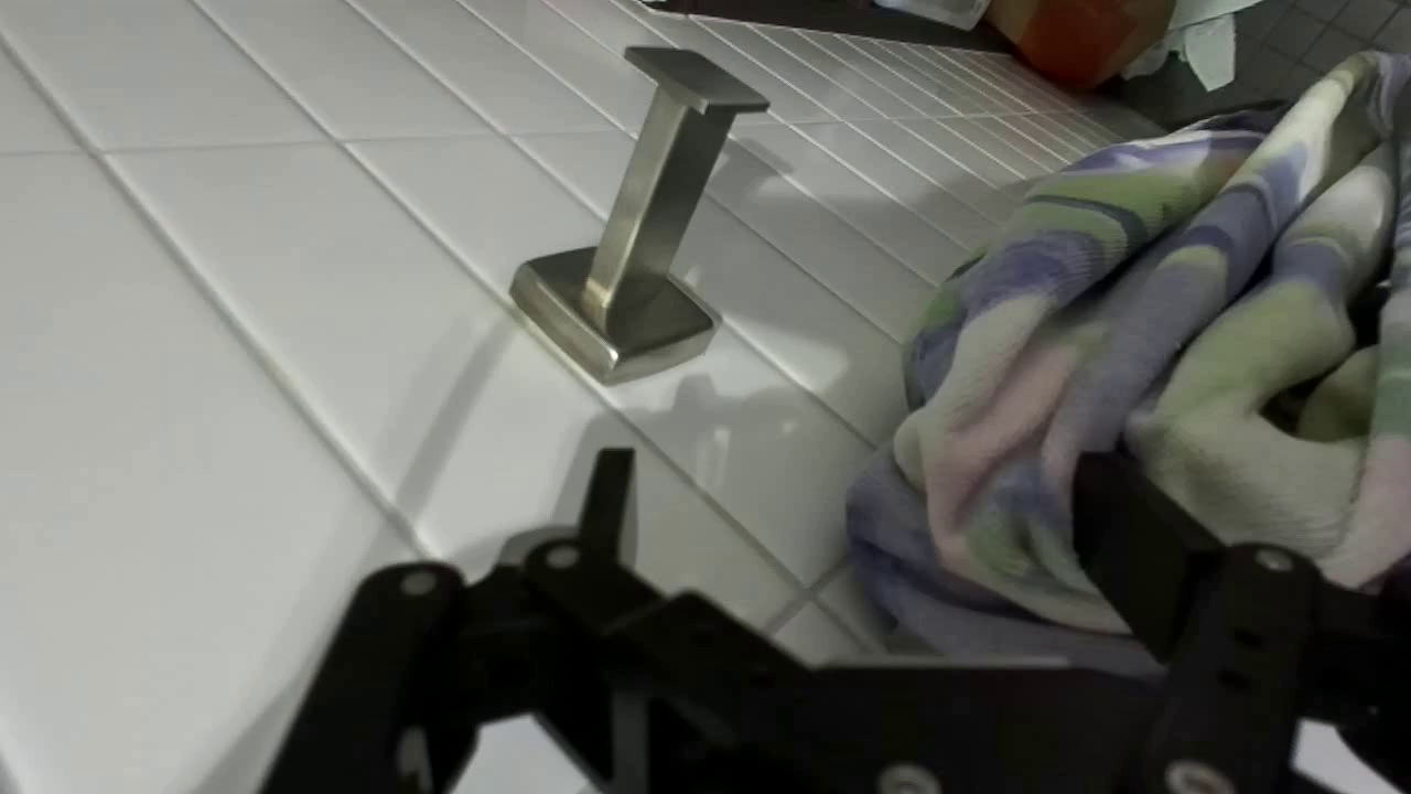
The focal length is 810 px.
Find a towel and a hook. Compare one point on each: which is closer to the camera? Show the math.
Towel: at (1025, 408), depth ≈ 18.1 cm
Hook: at (659, 211), depth ≈ 23.7 cm
Compare the depths: 18.1 < 23.7
Closer: towel
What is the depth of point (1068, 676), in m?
0.094
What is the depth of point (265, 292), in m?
0.222
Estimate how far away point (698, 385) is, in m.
0.267
